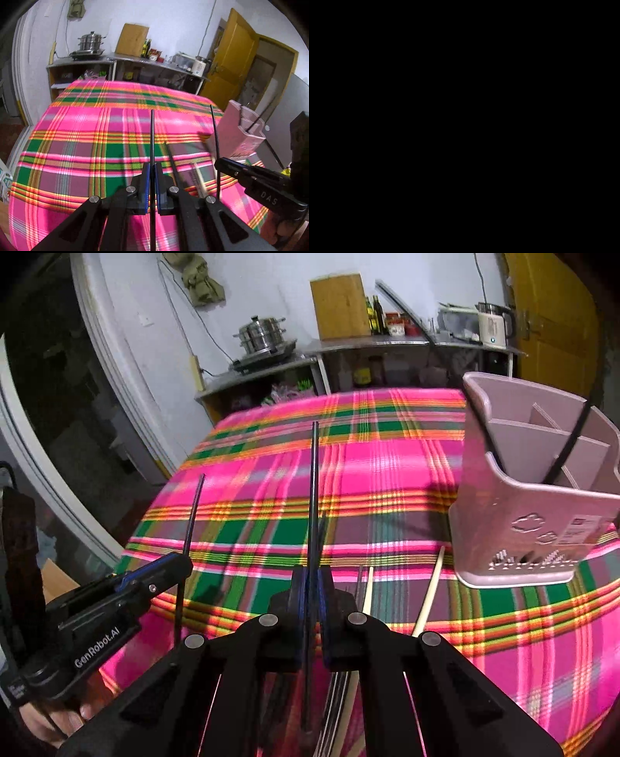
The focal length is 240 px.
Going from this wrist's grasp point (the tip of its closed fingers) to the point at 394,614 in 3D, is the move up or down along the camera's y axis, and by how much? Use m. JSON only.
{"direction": "down", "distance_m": 0.042}

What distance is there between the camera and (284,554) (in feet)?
0.774

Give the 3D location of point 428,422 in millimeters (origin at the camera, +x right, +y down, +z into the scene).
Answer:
(194, -147, 331)

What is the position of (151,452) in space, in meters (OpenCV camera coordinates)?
(-0.955, -0.371, 1.182)

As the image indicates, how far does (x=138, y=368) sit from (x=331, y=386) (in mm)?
1036

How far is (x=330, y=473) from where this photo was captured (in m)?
0.299

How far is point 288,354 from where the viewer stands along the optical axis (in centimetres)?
107.0

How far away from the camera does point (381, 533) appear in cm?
22.1

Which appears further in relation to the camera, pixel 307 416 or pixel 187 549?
pixel 307 416

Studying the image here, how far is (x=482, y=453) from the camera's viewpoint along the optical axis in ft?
0.383

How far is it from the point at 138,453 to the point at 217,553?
191.0 centimetres

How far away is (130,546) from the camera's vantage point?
1.043 ft

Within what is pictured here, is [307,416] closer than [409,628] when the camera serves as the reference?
No

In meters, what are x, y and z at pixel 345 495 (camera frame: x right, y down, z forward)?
(0.041, -0.021, 0.268)

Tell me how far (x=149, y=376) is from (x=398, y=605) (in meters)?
1.349

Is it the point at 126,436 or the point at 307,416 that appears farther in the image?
the point at 126,436

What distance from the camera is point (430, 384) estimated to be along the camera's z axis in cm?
114.2

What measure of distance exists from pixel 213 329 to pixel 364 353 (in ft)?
3.463

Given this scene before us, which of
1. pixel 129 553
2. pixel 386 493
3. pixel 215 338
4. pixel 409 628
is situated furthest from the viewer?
pixel 215 338

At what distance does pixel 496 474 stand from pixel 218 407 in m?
1.545

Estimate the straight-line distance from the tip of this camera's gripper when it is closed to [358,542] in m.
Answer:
0.104

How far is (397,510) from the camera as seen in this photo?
0.234 m

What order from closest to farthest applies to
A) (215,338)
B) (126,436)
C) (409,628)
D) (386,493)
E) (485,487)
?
(485,487) < (409,628) < (386,493) < (215,338) < (126,436)

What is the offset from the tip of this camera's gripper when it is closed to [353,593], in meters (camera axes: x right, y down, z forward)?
(0.036, 0.030, 0.060)

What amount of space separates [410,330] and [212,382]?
1.233m

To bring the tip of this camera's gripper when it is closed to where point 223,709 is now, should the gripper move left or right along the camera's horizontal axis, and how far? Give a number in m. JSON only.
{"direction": "left", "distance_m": 0.022}

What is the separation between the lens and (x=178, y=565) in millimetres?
148
